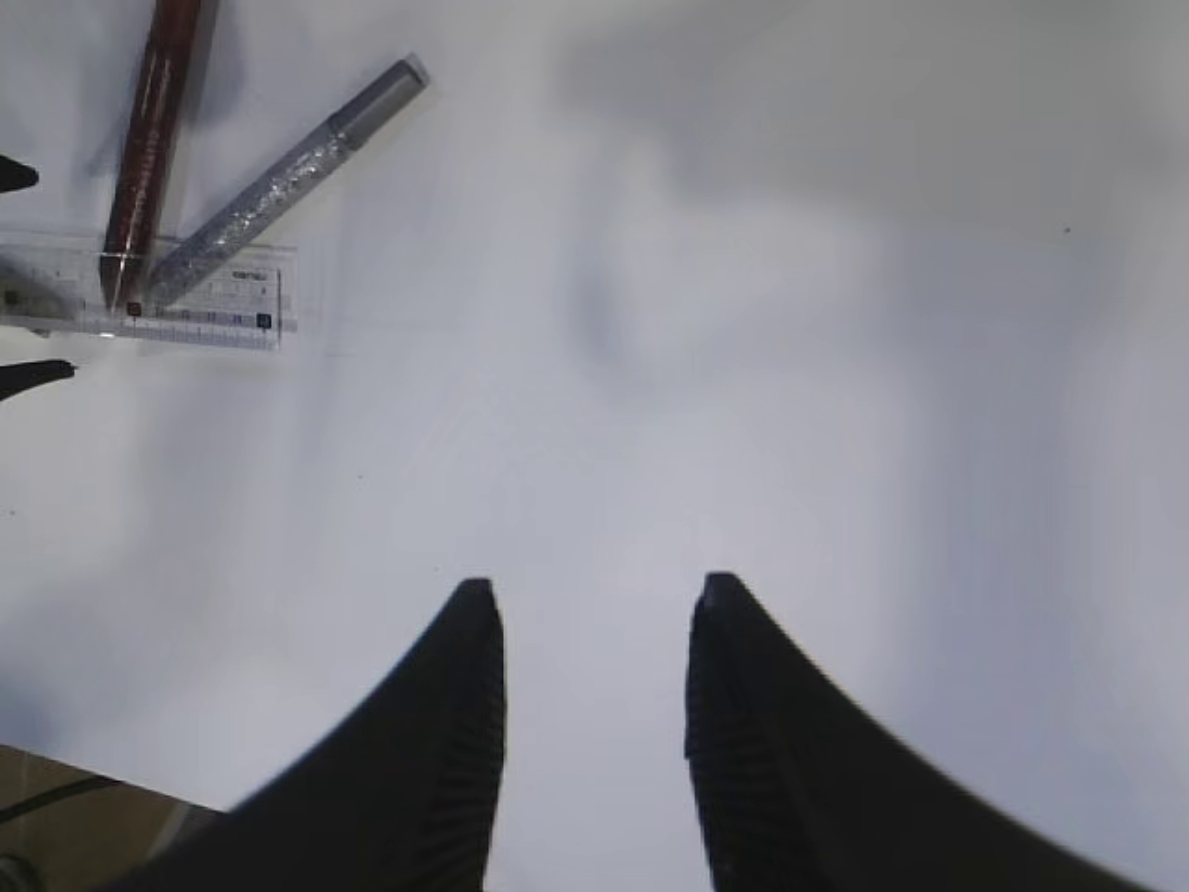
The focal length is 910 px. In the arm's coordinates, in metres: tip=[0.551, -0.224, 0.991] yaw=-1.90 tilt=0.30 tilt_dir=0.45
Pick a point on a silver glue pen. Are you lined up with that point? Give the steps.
Silver glue pen: at (353, 125)
Spot straight below the gripper: (699, 363)
Error right in the image ≈ -0.119 m
Error up in the image ≈ 0.078 m
Image right, in the arm's axes = (cos(yaw), sin(yaw)) = (cos(-1.90), sin(-1.90)) = (-0.323, -0.946)
Image up, in the arm's axes = (-sin(yaw), cos(yaw)) = (0.946, -0.323)
Move = error right · image right + error up · image up = -0.119 · (-0.323, -0.946) + 0.078 · (0.946, -0.323) = (0.112, 0.087) m
New position = tip + move = (0.551, -0.224) + (0.112, 0.087) = (0.663, -0.137) m
Distance to move = √(0.112² + 0.087²) = 0.142 m
Lined up (within 0.02 m)? 0.142 ≥ 0.02, so no
